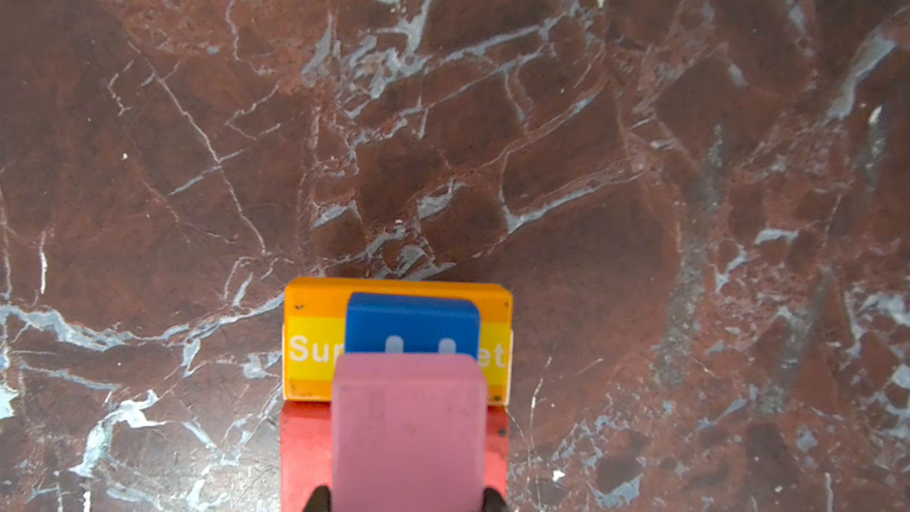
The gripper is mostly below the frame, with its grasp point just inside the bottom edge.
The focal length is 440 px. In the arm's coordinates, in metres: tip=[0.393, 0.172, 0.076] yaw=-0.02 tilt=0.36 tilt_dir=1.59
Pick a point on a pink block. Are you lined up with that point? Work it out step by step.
Pink block: at (408, 436)
Where the gripper would land: (395, 508)
Error right in the picture ~ 0.003 m
Error up in the picture ~ 0.021 m
Picture right, in the arm's axes = (cos(yaw), sin(yaw)) = (cos(-0.02), sin(-0.02)) = (1.000, -0.020)
Picture up, in the arm's axes = (-sin(yaw), cos(yaw)) = (0.020, 1.000)
Move = error right * picture right + error up * picture up = 0.003 * (1.000, -0.020) + 0.021 * (0.020, 1.000) = (0.003, 0.021) m
New position = tip + move = (0.393, 0.172) + (0.003, 0.021) = (0.396, 0.193) m
Distance to move = sqrt(0.003**2 + 0.021**2) = 0.021 m
Lined up (within 0.02 m)? 0.021 >= 0.02, so no
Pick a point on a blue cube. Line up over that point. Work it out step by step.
Blue cube: at (410, 320)
Where the gripper would land: (395, 508)
Error right in the picture ~ 0.003 m
Error up in the picture ~ 0.036 m
Picture right, in the arm's axes = (cos(yaw), sin(yaw)) = (cos(-0.02), sin(-0.02)) = (1.000, -0.020)
Picture up, in the arm's axes = (-sin(yaw), cos(yaw)) = (0.020, 1.000)
Move = error right * picture right + error up * picture up = 0.003 * (1.000, -0.020) + 0.036 * (0.020, 1.000) = (0.004, 0.036) m
New position = tip + move = (0.393, 0.172) + (0.004, 0.036) = (0.397, 0.208) m
Distance to move = sqrt(0.004**2 + 0.036**2) = 0.036 m
Already lined up (within 0.02 m)? 0.036 >= 0.02, so no
